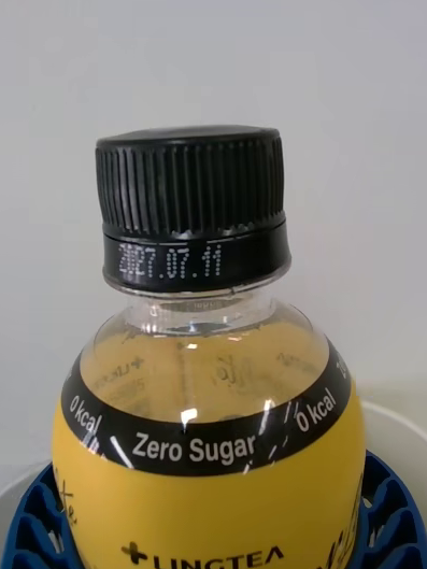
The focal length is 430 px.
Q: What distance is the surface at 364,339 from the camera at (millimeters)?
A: approximately 351 millimeters
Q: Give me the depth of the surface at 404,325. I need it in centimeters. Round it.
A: approximately 35 centimeters
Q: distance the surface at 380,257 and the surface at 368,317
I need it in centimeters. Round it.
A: approximately 5 centimeters
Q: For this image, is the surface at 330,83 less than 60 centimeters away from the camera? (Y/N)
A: Y
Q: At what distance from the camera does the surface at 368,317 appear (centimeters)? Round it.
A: approximately 34 centimeters
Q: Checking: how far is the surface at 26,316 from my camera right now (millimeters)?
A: approximately 360 millimeters
